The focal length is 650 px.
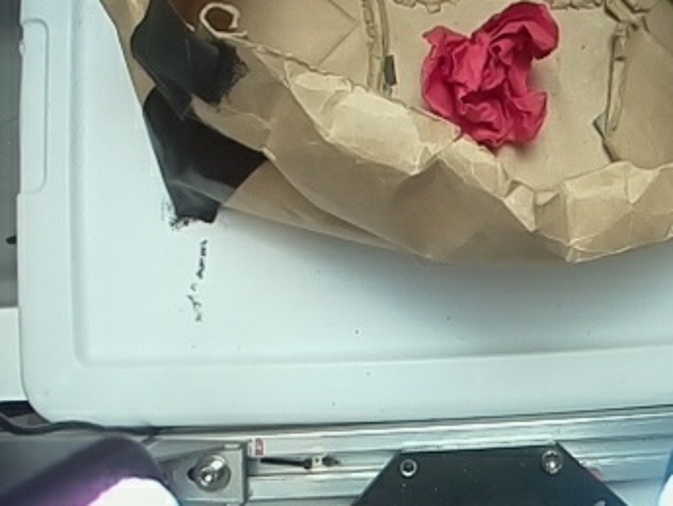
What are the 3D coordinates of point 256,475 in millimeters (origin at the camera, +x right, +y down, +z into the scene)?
(-36, 100, 292)

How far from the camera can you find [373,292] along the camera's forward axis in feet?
0.946

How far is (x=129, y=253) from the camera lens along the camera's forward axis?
0.302m

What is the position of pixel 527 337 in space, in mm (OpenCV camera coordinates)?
(84, 37, 279)

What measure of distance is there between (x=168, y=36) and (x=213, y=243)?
0.122 m

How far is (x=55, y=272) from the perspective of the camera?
1.000ft

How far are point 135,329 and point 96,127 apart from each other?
0.095 meters

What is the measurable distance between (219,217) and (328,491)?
0.432ft

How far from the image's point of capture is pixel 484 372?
0.919ft

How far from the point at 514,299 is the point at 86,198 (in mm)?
201

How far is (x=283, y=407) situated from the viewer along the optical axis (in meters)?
0.289

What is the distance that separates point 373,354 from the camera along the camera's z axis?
0.940 ft

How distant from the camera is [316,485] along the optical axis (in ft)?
0.944

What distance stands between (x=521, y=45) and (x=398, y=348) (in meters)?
0.141

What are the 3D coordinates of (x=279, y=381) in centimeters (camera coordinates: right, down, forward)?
(-2.5, 5.7, 29.0)

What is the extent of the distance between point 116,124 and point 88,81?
0.025 m

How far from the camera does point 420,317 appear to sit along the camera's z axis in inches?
11.22

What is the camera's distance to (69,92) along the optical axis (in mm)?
310
